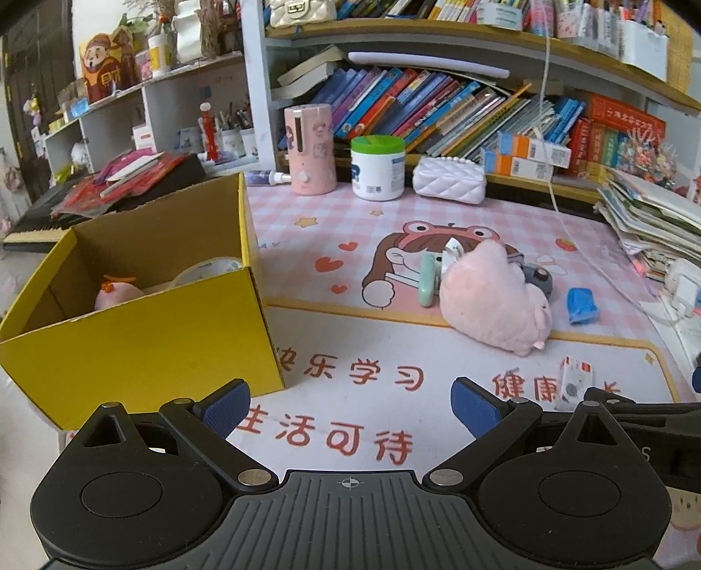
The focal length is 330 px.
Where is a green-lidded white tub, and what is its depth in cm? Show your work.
Pixel: (378, 169)
Edge pixels: (350, 168), (405, 168)
Apparent size = 405 - 350 = 55 px
True size ≈ 8.9 cm
Distance = focal length · true size / apparent size = 330 · 8.9 / 55 = 53.4 cm
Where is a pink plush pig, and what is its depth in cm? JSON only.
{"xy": [495, 298], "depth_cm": 24.2}
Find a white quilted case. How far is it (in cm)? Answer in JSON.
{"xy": [449, 180], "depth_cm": 48.8}
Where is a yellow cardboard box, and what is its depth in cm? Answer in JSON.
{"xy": [145, 347], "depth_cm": 18.0}
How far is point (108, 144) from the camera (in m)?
0.850
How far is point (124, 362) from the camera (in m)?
0.181
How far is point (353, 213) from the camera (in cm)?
49.4
